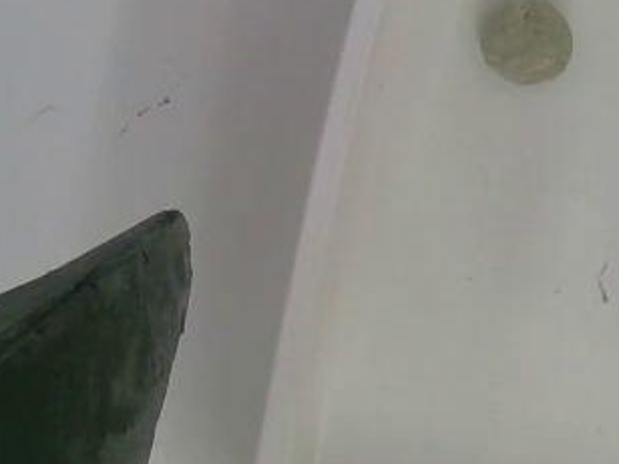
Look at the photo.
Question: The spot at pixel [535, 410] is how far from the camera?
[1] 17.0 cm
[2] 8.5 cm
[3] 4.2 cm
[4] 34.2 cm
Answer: [4] 34.2 cm

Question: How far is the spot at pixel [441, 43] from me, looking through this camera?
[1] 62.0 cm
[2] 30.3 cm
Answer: [2] 30.3 cm

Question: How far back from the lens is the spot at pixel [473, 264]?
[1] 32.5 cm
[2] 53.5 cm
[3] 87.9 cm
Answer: [1] 32.5 cm

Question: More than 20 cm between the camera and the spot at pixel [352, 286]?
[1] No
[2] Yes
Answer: [2] Yes

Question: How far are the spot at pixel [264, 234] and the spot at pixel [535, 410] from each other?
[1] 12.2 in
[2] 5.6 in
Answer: [2] 5.6 in

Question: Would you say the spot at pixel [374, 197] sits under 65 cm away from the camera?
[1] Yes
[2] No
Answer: [1] Yes

